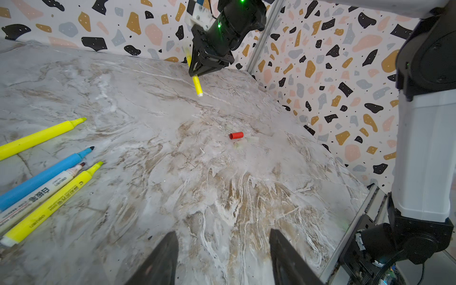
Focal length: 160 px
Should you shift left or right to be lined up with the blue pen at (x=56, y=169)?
left
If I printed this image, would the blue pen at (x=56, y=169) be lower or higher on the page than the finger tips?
higher
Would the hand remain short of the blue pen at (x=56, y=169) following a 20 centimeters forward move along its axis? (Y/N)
N
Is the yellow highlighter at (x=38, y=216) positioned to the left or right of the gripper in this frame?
left
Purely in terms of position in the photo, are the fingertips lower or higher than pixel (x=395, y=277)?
higher
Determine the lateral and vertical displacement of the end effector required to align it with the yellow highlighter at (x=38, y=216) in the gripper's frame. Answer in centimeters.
left: 22.0 centimeters / down: 6.3 centimeters
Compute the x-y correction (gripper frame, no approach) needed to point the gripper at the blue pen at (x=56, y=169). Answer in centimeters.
left: 23.7 centimeters / down: 3.7 centimeters
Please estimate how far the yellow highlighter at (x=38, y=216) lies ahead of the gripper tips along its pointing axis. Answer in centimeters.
7.9 centimeters
